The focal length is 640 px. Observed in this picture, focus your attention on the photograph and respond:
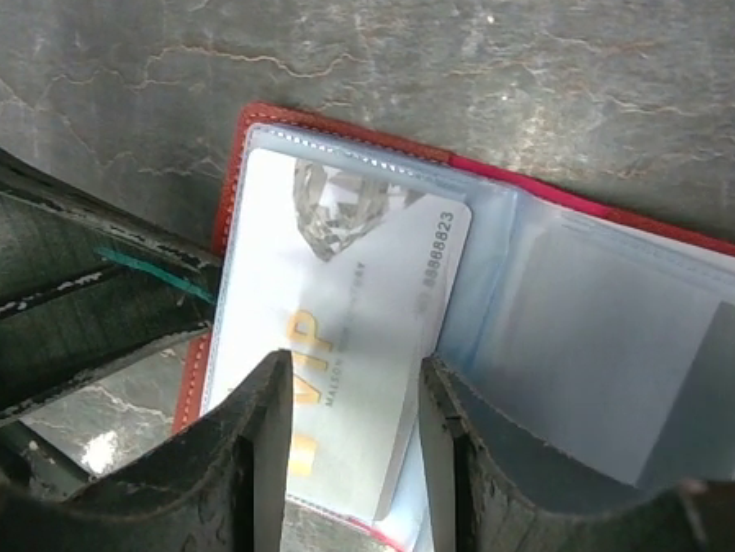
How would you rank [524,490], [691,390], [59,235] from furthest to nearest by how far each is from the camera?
1. [59,235]
2. [691,390]
3. [524,490]

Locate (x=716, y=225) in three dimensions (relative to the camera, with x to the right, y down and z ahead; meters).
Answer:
(0.069, -0.010, 0.126)

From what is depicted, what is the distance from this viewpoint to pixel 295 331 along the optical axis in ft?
0.52

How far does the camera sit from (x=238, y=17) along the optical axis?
0.17m

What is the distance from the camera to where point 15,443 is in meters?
0.26

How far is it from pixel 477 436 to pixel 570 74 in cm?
8.2

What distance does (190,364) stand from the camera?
0.663ft

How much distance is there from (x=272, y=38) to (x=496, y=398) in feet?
0.36

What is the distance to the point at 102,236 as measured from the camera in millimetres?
155

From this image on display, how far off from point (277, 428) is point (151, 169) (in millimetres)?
113

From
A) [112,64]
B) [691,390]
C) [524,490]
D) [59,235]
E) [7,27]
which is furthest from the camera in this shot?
[7,27]

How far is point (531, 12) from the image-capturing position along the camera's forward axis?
0.14 metres

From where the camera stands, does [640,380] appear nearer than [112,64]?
Yes

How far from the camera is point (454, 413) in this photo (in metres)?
0.10

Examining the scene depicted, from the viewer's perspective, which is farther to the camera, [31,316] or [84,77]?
[84,77]

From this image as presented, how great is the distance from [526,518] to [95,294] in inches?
5.20

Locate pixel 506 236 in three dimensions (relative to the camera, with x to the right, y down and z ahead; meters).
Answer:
(0.031, -0.009, 0.143)

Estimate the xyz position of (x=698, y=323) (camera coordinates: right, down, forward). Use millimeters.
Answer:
(67, 10, 129)

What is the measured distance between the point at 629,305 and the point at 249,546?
0.09 meters

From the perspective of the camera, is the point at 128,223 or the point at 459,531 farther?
the point at 128,223

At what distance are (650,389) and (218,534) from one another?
100mm

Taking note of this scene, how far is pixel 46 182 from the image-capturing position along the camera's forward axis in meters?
0.15

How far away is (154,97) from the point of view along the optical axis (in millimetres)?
194
